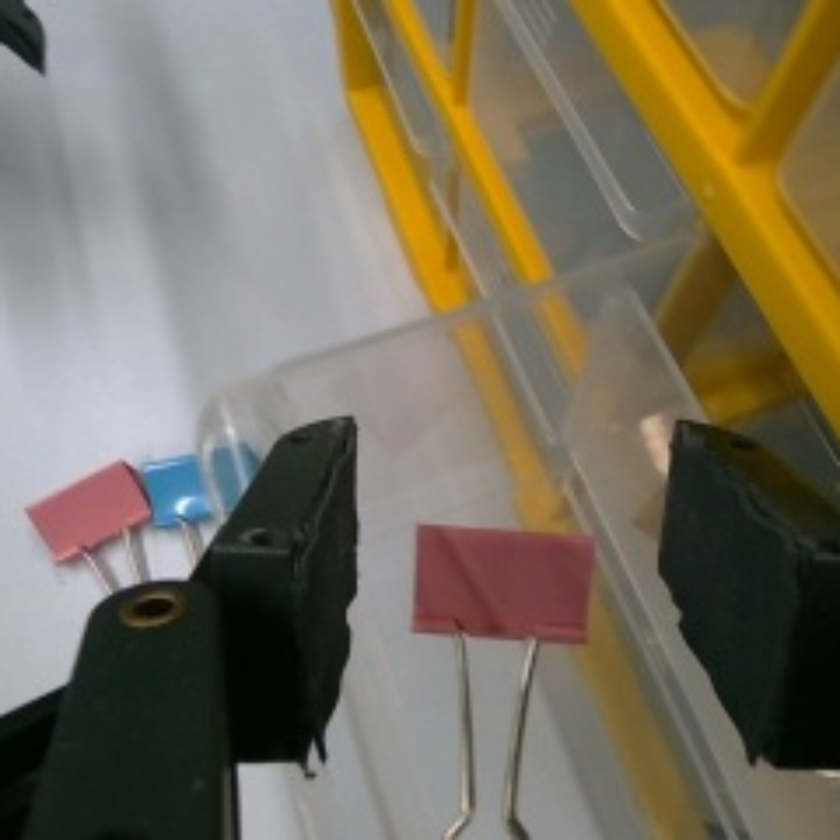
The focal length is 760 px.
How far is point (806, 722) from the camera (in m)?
0.07
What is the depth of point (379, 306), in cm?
36.5
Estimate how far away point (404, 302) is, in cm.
36.6
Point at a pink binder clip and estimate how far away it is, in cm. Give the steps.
Location: (96, 512)
Opposite edges: (54, 558), (148, 511)
Span in the image = √((148 − 54)² + (558 − 511)²) = 105 px
Physical span ≈ 4.0 cm
Depth = focal length × physical span / span in the image = 760 × 4.0 / 105 = 29.0 cm
